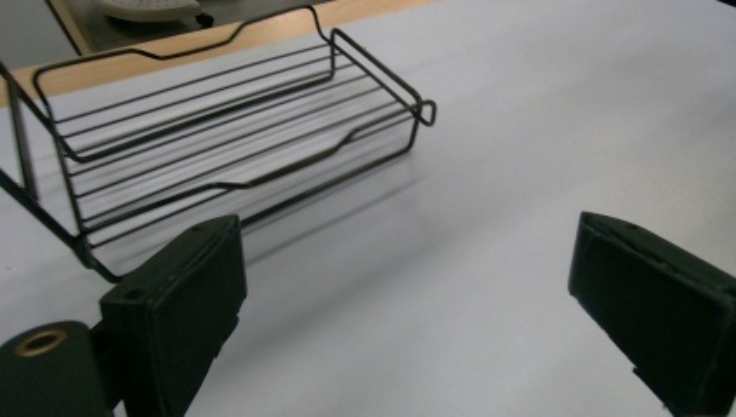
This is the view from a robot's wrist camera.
Prompt: The spot at pixel (150, 108) from the spot at pixel (94, 110), distance in millimeters? Tell me briefly.
Response: About 40 mm.

Prompt: Depth check: is the spot at pixel (150, 108) in front of the spot at pixel (495, 61) from the camera's point of view? Answer yes or no.
Response: yes

Prompt: Is distance camera to the spot at pixel (308, 393) smaller than 300 mm? Answer yes or no.
Response: yes

Prompt: Estimate the distance between the camera and the spot at pixel (514, 358). (Unit: millimeters) Tell me briefly.
Response: Its depth is about 183 mm.

